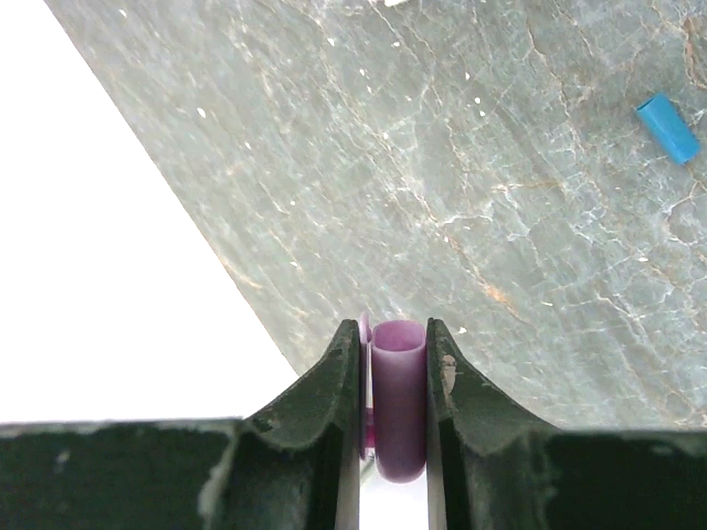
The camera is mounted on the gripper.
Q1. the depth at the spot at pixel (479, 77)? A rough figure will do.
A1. 240 millimetres.

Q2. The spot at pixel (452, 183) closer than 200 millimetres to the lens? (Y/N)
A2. N.

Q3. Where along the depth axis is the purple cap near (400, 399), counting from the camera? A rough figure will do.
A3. 121 millimetres.

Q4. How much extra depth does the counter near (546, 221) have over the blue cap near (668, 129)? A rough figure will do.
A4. 75 millimetres.

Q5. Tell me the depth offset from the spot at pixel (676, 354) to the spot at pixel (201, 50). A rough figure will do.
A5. 118 millimetres.

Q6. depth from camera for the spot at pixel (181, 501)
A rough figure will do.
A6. 33 millimetres.

